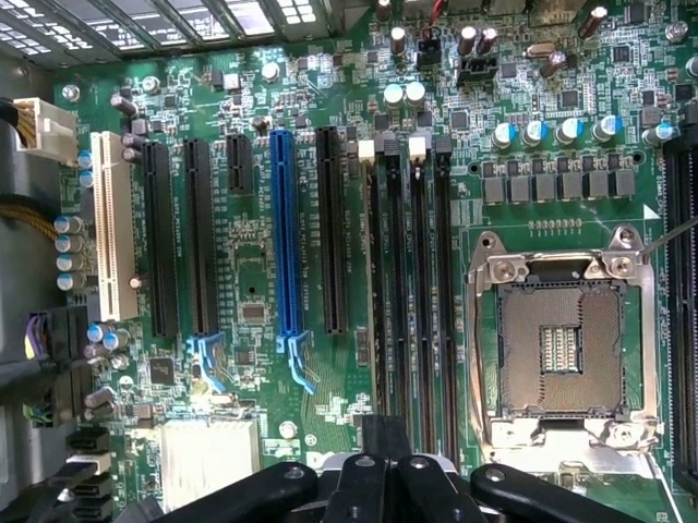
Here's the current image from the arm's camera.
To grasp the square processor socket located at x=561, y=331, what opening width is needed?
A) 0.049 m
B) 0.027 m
A
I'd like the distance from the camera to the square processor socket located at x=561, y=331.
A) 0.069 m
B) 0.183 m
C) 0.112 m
B
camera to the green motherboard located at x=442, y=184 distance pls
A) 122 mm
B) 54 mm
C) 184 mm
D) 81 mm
C
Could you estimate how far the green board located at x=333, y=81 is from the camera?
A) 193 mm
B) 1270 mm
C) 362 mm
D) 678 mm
A
